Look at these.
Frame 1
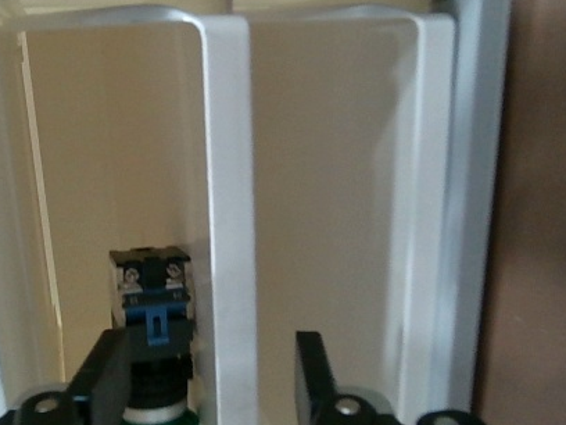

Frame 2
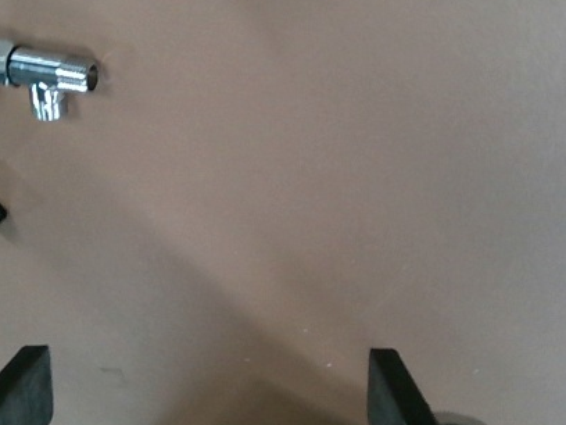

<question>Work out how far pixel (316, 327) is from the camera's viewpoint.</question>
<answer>about 36.8cm</answer>
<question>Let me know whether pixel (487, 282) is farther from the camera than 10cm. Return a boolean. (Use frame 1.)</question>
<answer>true</answer>
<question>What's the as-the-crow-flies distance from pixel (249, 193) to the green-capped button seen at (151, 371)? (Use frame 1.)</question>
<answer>about 10.9cm</answer>
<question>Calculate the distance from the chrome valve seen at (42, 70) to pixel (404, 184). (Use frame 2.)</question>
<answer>about 20.2cm</answer>
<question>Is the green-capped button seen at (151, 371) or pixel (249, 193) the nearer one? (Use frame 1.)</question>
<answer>pixel (249, 193)</answer>
